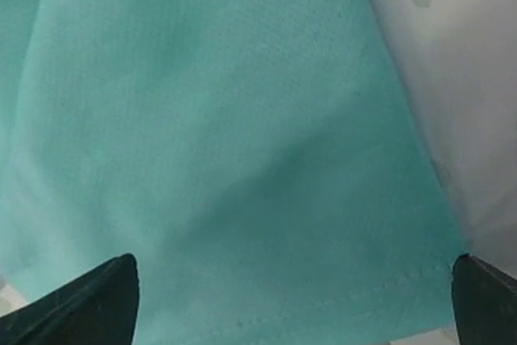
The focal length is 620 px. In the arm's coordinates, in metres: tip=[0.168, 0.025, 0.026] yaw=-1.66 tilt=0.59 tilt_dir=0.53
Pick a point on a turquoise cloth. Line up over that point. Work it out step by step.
Turquoise cloth: pixel (85, 41)
Going straight down, the gripper lands at: (320, 240)
Error right in the picture ≈ -0.060 m
Error up in the picture ≈ 0.052 m
Picture right, in the arm's axes = (cos(yaw), sin(yaw)) = (cos(-1.66), sin(-1.66)) = (-0.089, -0.996)
Picture up, in the arm's axes = (-sin(yaw), cos(yaw)) = (0.996, -0.089)
Move = error right × picture right + error up × picture up = -0.060 × (-0.089, -0.996) + 0.052 × (0.996, -0.089) = (0.057, 0.055) m
New position = tip + move = (0.168, 0.025) + (0.057, 0.055) = (0.225, 0.080) m
Distance to move = √(0.057² + 0.055²) = 0.079 m
Lined up before the move (within 0.02 m)? 0.079 ≥ 0.02, so no
